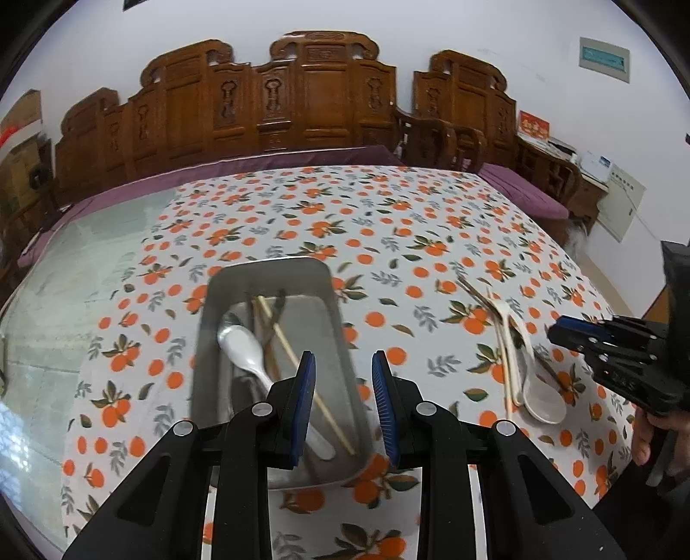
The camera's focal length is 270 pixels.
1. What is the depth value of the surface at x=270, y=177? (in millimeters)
563 mm
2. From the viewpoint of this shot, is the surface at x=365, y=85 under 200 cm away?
yes
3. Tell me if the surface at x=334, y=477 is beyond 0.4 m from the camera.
no
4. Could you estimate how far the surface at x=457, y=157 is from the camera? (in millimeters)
845 mm
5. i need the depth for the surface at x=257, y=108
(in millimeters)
972 mm
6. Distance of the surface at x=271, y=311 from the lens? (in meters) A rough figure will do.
0.28 m
